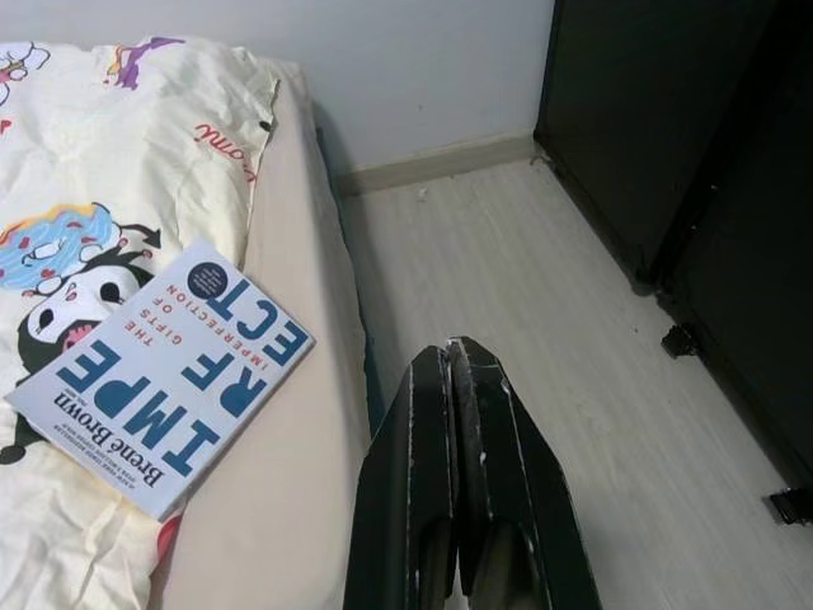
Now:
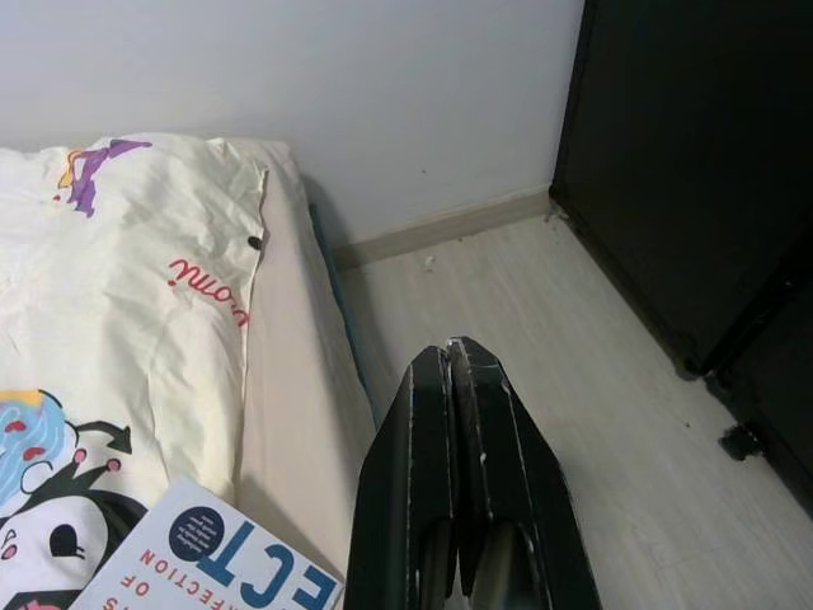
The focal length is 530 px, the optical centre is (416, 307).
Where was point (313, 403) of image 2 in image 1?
[302, 232]
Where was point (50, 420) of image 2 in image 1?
[100, 221]
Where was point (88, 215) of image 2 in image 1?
[132, 89]
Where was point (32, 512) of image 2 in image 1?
[88, 274]
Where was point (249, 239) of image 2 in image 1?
[260, 122]
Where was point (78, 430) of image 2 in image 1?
[121, 228]
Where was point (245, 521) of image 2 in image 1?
[243, 279]
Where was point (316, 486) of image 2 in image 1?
[300, 282]
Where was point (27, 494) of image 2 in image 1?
[84, 263]
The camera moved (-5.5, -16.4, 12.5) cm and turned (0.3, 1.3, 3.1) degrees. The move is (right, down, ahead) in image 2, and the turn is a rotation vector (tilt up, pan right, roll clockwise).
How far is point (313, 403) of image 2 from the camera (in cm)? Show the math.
Match in image 1: (302, 232)
Lens distortion: small
With the camera's turn undone = (302, 232) rotated by (-0.3, -1.3, -3.1) degrees = (286, 241)
Shift in y = 241 - 403 = -162 px
Pixels from centre = 241 - 307 = -66 px
Depth = (focal length * move down - pixels from centre * move ahead) / shift = (530 * (-16.4) - (-66) * 12.5) / (-162) = (-8692 - (-825)) / (-162) = -7867 / (-162) = 48.6 cm
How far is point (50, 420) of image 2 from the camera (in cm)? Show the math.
Match in image 1: (100, 221)
Lens distortion: small
With the camera's turn undone = (100, 221) rotated by (-0.3, -1.3, -3.1) degrees = (80, 240)
Shift in y = 240 - 420 = -180 px
Pixels from centre = 240 - 307 = -67 px
Depth = (focal length * move down - pixels from centre * move ahead) / shift = (530 * (-16.4) - (-67) * 12.5) / (-180) = (-8692 - (-837.5)) / (-180) = -7854.5 / (-180) = 43.6 cm
